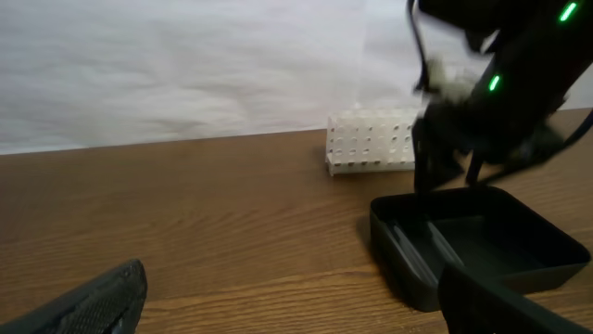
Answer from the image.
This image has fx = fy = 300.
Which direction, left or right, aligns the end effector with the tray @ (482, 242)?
right
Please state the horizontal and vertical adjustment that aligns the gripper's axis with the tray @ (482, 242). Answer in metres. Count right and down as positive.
[0.221, 0.162]
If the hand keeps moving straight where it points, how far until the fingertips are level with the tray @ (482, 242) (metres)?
0.213
